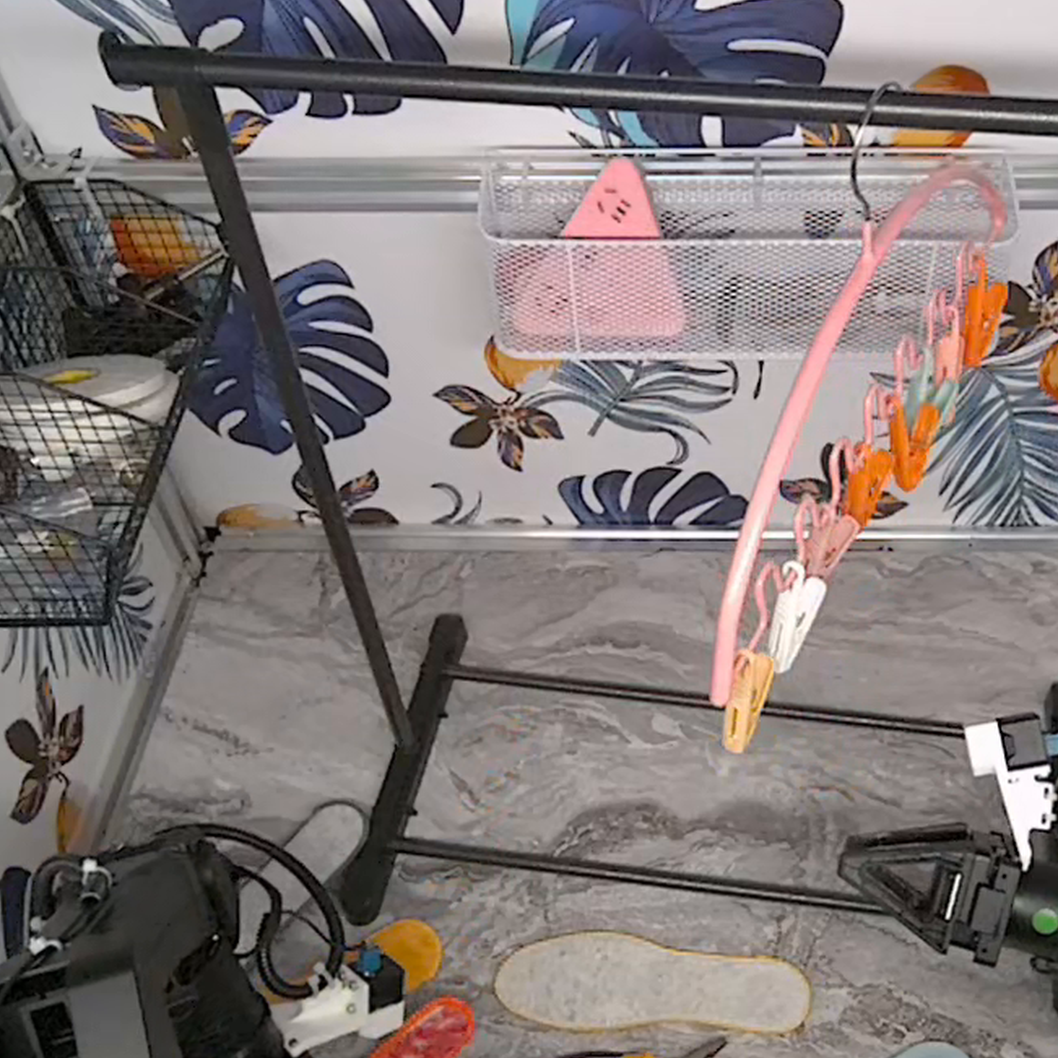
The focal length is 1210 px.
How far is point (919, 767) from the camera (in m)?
1.070
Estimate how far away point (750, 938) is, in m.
0.964
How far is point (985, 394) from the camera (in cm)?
115.0
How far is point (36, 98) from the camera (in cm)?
91.7
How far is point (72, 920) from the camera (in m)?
0.559
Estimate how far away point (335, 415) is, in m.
1.173
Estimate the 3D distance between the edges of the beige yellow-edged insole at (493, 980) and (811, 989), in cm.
24.5
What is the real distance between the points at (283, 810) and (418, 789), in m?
0.116
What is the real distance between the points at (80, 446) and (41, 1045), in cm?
48.0
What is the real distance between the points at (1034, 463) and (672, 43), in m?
0.548
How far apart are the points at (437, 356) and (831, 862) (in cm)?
57.9
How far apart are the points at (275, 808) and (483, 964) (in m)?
0.247
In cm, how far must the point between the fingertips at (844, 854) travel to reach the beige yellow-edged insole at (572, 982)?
28.1
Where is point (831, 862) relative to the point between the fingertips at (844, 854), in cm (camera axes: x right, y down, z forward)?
1.8, 4.4, 24.8
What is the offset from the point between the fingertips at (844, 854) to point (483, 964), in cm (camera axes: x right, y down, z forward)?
-26.1, 11.4, 18.6
